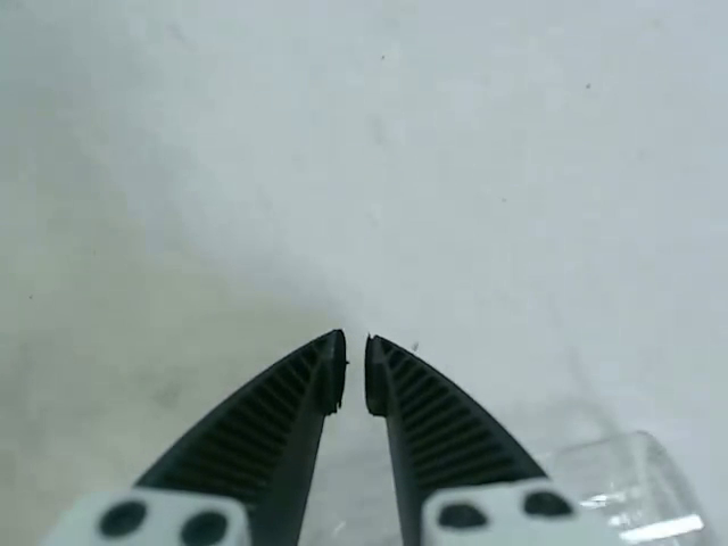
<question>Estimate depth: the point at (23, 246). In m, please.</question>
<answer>Somewhere near 0.157 m.</answer>
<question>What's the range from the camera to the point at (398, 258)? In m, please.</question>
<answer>0.156 m or so.</answer>
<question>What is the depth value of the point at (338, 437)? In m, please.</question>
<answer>That's 0.168 m.</answer>
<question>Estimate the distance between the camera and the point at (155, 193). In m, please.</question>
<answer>Somewhere near 0.153 m.</answer>
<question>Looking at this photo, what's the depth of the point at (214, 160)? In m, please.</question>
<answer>The point at (214, 160) sits about 0.150 m away.</answer>
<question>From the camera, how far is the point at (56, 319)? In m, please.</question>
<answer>0.163 m.</answer>
